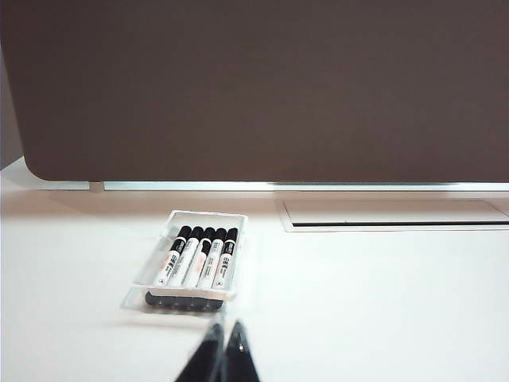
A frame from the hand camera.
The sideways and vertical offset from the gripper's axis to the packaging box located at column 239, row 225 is 2.4 centimetres left and 20.1 centimetres down.
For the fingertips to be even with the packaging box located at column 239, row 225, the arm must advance 34.5 centimetres.
